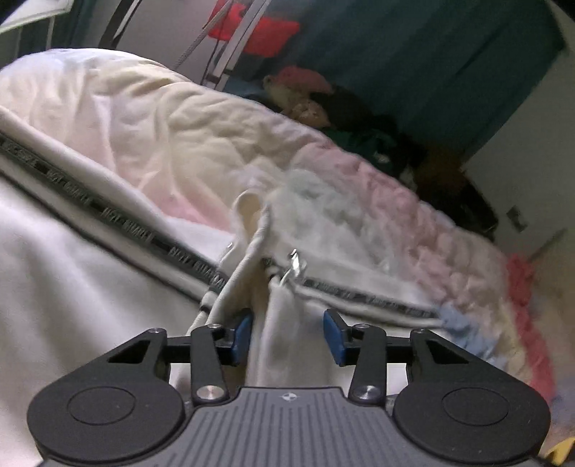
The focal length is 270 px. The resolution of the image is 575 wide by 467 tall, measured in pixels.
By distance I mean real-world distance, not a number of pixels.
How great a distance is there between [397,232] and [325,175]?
164 mm

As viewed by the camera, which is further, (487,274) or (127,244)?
(487,274)

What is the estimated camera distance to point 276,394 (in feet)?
0.197

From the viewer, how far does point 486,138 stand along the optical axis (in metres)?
1.415

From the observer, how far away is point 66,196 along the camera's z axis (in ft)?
0.389

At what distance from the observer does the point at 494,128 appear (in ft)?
4.427

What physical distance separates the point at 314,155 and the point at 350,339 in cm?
35.4

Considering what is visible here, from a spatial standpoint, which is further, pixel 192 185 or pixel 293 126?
pixel 293 126

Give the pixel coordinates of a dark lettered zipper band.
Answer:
(119, 219)

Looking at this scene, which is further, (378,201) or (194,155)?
(378,201)

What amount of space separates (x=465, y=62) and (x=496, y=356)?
1.593 m

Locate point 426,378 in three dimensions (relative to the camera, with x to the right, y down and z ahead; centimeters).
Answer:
(3.8, 3.6, 6.1)

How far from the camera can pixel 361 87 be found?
4.007 feet

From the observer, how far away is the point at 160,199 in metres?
0.209

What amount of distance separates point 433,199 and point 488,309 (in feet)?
2.708

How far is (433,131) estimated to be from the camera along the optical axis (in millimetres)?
1401

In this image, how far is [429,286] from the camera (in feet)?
1.318

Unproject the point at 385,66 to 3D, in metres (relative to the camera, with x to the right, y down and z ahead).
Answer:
(0.523, -0.989, 1.130)

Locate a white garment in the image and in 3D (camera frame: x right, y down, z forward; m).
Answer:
[90, 259], at (-0.107, 0.005, 0.116)
